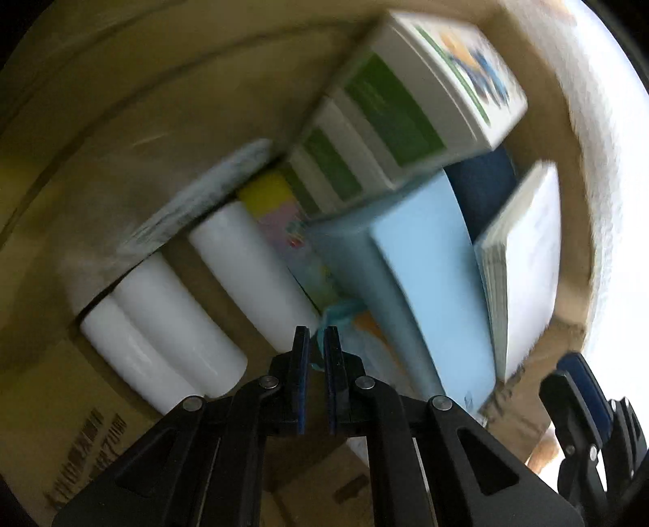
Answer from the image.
Q: What's the camera depth reading for point (188, 283) in m? Just the number.
A: 0.172
Q: Work out how far point (147, 345) is from the camera's viewpoint. Give it in m. Just the number.
A: 0.151
Q: Estimate the camera's range to point (262, 416). Give it in m. Just the number.
A: 0.062
Q: How far into the scene is point (333, 411), counting from the camera in m? Just the number.
A: 0.066
